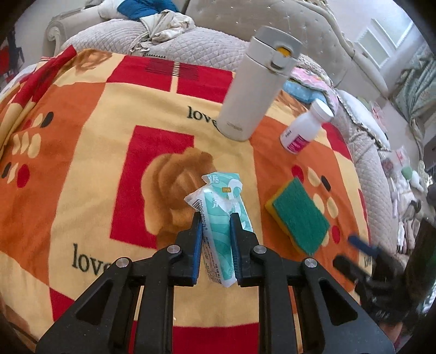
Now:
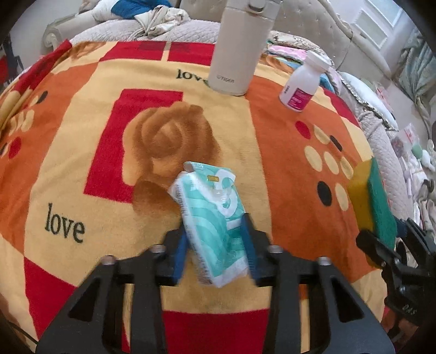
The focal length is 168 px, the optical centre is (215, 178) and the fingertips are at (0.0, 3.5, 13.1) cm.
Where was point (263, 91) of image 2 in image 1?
[267, 132]
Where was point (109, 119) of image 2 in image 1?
[125, 164]
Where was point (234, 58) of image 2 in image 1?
[246, 109]
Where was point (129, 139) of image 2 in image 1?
[147, 189]
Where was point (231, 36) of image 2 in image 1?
[247, 86]
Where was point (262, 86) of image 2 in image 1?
[266, 127]
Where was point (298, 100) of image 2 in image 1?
[297, 146]
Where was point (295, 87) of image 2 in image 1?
[296, 134]
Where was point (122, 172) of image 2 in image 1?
[144, 221]
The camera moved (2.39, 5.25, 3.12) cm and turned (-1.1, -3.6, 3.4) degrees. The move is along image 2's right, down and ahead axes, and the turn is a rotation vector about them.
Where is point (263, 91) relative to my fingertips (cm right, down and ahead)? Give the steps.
Match in image 1: (267, 132)
Lens distortion: too large to triangulate
Estimated depth ≈ 24.5 cm
Right of the camera ≈ 8.0 cm
Down from the camera ≈ -14.4 cm
From the fingertips = (right, down, depth) − fingertips = (8.0, -14.4, 24.5) − (0.0, 3.5, 13.1) = (8.0, -17.9, 11.4) cm
Between the fingers? no
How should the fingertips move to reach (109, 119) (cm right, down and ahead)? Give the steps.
Match in image 1: (125, 164)
Lens distortion: too large to triangulate
Estimated depth ≈ 15.8 cm
Right of the camera ≈ -12.2 cm
Down from the camera ≈ -6.7 cm
From the fingertips = (right, down, depth) − fingertips = (-12.2, -6.7, 15.8) − (0.0, 3.5, 13.1) = (-12.2, -10.2, 2.7) cm
Between the fingers? no
